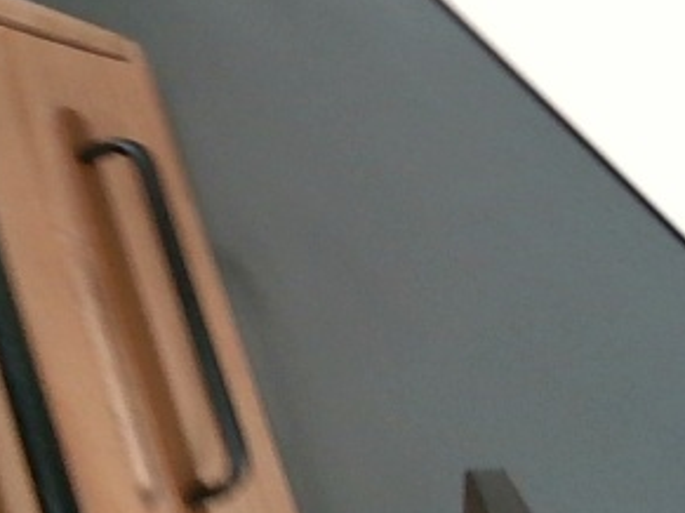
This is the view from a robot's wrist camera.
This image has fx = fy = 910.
<question>depth from camera for pixel (97, 368)
Give it in centimetres. Number only.</question>
<answer>35.3</answer>
<question>How far is pixel (403, 285) to pixel (542, 420) in centimetres? Number only.</question>
<answer>9.9</answer>
<question>what is distance of pixel (300, 502) to the camera
Give it in centimetres. Number only.</question>
<answer>53.1</answer>
<question>dist pixel (300, 502) to pixel (97, 368) in centimetres? Number only.</question>
<answer>21.4</answer>
<question>camera to pixel (323, 245) distance pls
Give it in centimetres. Number only.</question>
<answer>51.2</answer>
<question>Pixel (542, 420) is how far from the camera in centimetres? Number only.</question>
<answer>49.7</answer>
<question>distance camera pixel (370, 389)
Give it in centimetres. Number only.</question>
<answer>51.5</answer>
<question>What depth would a depth sensor at the camera report for pixel (403, 285) in centimetres? Number only.</question>
<answer>50.5</answer>
